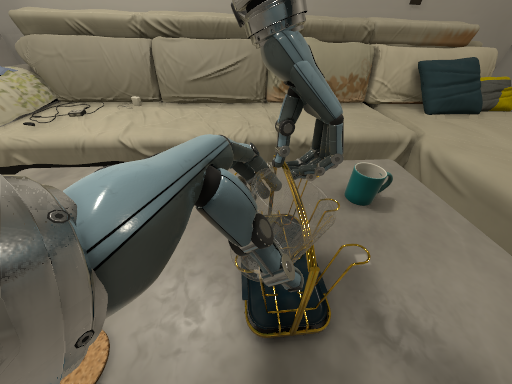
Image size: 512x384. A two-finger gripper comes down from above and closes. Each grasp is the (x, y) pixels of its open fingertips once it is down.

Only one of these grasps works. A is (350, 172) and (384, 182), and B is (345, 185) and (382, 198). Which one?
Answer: A

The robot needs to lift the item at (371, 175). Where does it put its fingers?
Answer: [[349, 174], [384, 186]]

